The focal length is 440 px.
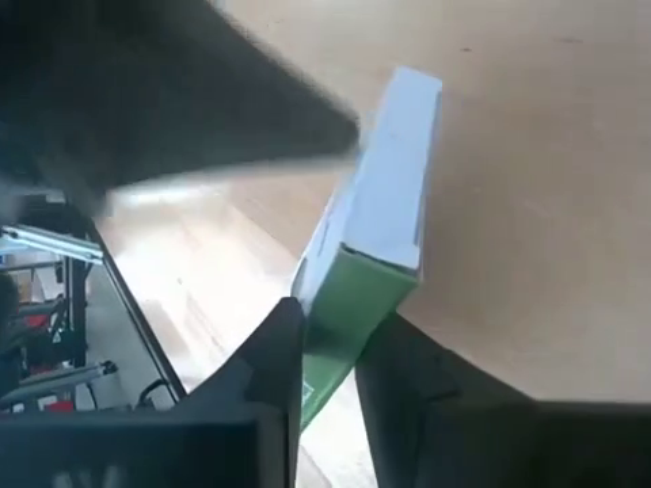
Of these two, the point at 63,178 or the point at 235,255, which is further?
the point at 235,255

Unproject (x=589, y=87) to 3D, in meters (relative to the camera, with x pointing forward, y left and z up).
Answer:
(0.119, -0.068, 0.041)

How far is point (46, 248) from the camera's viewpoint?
567 millimetres

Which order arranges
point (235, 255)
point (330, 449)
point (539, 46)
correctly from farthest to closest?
point (235, 255), point (330, 449), point (539, 46)

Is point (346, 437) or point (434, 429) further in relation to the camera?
point (346, 437)

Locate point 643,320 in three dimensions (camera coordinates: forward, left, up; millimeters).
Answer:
(115, -78, -19)

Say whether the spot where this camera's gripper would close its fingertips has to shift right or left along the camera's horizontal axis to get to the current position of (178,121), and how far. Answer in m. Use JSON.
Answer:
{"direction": "left", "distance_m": 0.038}

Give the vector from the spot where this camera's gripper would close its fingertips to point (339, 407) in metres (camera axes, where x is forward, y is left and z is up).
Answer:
(0.098, -0.005, -0.059)

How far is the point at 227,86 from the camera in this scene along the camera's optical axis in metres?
0.108

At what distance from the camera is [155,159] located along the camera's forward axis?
0.117 metres

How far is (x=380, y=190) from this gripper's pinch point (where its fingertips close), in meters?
0.039

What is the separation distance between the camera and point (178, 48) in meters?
0.104

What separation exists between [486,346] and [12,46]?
15.3 cm

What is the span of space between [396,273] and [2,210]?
96mm

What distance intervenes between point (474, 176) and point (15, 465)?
0.140m

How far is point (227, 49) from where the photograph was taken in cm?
10.9

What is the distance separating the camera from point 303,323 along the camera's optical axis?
88 mm

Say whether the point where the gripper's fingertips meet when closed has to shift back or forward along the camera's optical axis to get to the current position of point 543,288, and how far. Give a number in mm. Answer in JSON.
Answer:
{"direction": "forward", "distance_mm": 23}

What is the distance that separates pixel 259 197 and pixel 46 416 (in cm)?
22.0

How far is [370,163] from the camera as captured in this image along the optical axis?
8.9 cm

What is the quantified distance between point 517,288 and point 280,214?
0.425 feet

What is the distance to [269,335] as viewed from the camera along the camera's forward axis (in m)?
0.079

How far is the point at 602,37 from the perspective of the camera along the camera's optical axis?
11.6 centimetres

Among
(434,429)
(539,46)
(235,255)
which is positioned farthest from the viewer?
(235,255)

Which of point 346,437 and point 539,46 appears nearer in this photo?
point 539,46

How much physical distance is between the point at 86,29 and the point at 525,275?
0.134m

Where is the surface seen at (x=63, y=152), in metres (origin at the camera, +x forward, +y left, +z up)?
(0.099, 0.063, 0.022)
